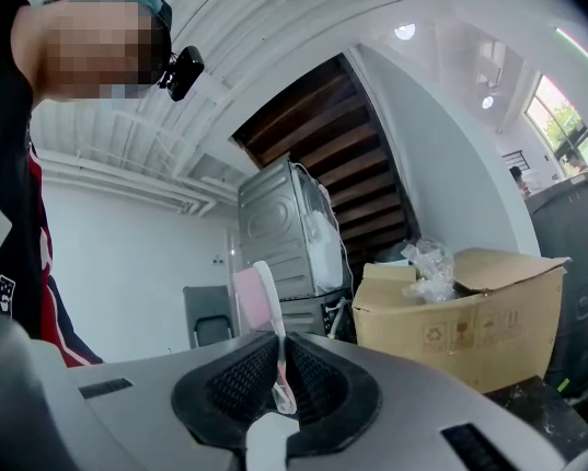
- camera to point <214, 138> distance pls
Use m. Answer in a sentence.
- Point <214, 138> lies at roughly 1.388 m from the camera.
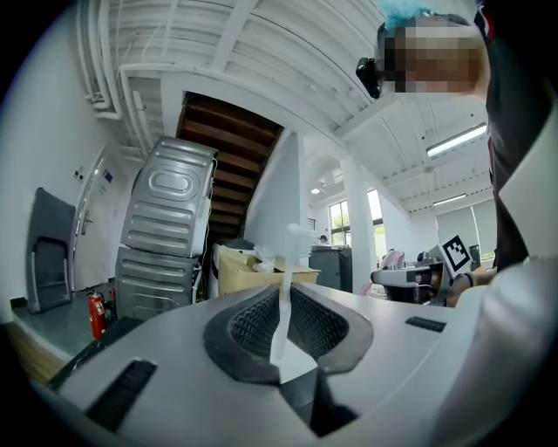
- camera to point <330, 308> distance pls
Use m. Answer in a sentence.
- Point <330, 308> lies at roughly 0.064 m from the camera.
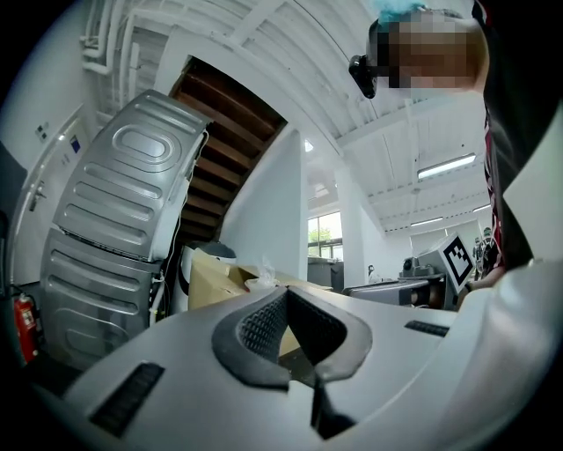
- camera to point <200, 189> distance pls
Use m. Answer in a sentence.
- Point <200, 189> lies at roughly 1.556 m from the camera.
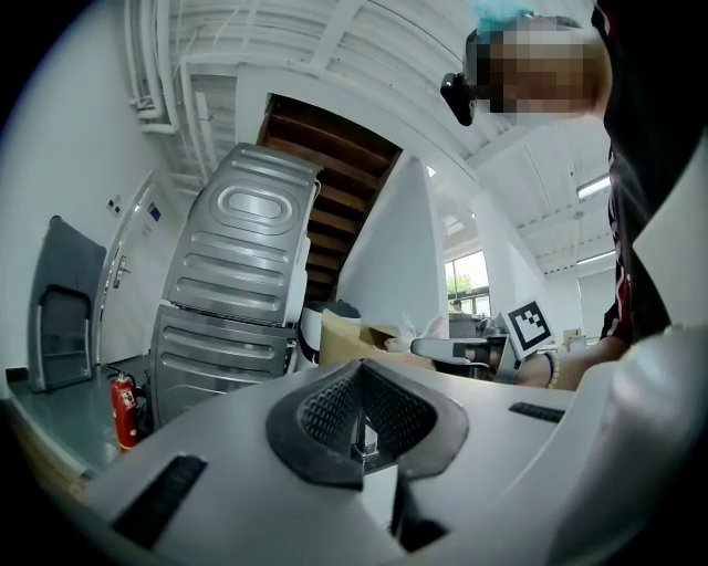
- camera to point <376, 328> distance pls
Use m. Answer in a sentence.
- Point <376, 328> lies at roughly 0.963 m from the camera.
